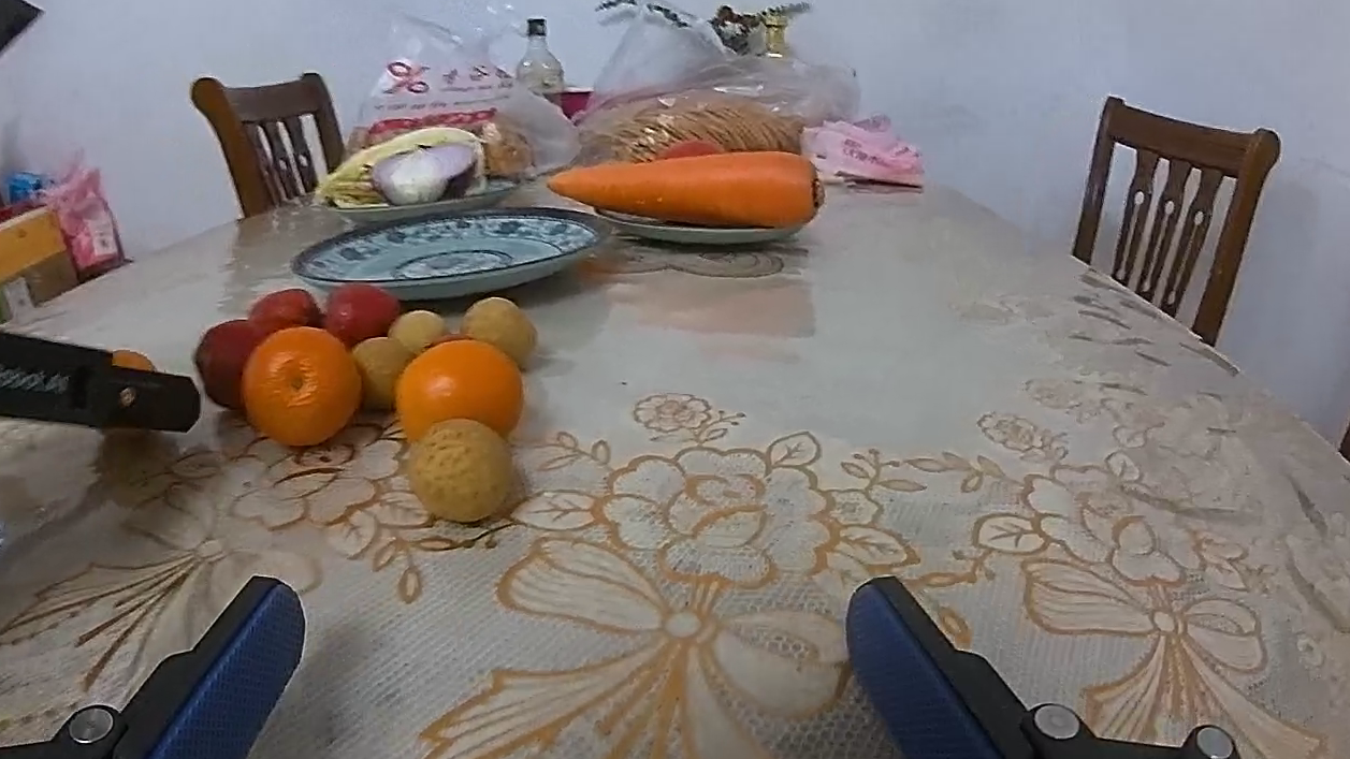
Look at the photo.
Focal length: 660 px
- the small yellow-brown fruit at (460, 465) broader than 1 cm
True or false?
= True
- need distance the orange at (299, 377) to the big carrot at (728, 188)
In cm, please. Leave out the unit.
= 27.2
- How far is the small yellow-brown fruit at (460, 465) from me, looking through this camera, in cm? Leave out the unit.
= 14.7
- Depth of the big carrot at (728, 188) from the viewer, in cm? Leave out the unit.
= 36.0
